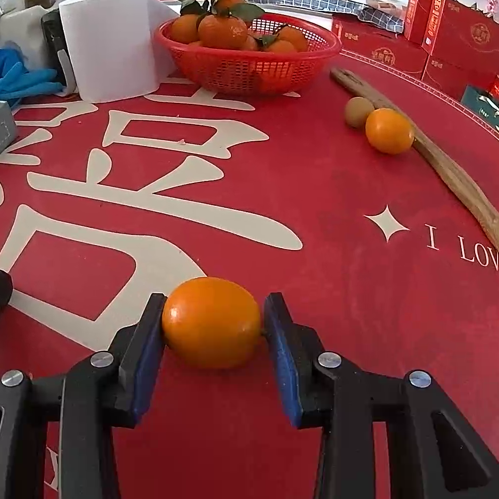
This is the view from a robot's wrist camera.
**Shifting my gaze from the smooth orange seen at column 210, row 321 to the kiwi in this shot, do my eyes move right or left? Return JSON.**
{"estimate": "right"}

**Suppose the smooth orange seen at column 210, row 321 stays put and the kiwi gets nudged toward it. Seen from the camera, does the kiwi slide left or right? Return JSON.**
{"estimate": "left"}

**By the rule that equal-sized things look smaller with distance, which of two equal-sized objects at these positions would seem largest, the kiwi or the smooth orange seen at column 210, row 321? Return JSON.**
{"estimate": "the smooth orange"}

